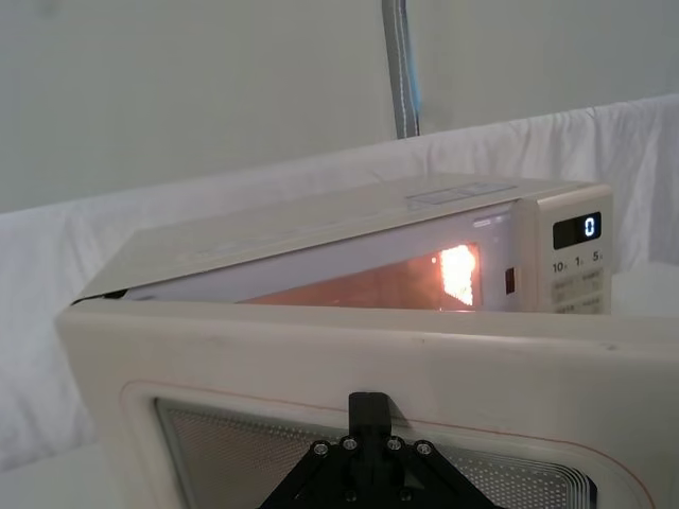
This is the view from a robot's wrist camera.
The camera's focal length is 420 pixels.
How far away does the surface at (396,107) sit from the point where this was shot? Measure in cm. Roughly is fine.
91
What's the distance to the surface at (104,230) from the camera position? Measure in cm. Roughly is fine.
56
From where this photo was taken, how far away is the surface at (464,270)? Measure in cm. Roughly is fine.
33
